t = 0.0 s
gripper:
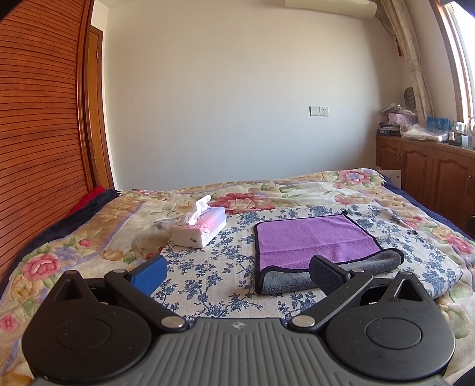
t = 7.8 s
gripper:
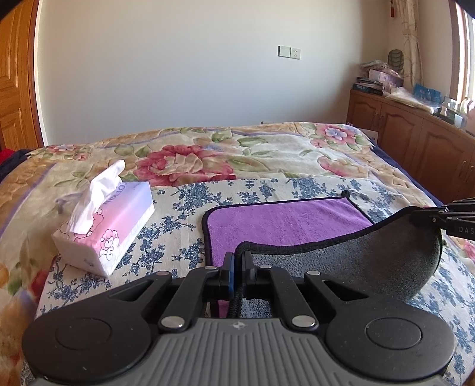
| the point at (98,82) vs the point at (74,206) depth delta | 73.6 centimetres |
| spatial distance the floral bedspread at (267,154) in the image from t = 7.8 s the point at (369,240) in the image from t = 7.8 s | 47.5 centimetres |
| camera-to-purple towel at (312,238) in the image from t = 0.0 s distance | 51.0 centimetres |
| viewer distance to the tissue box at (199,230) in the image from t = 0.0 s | 50.8 centimetres |
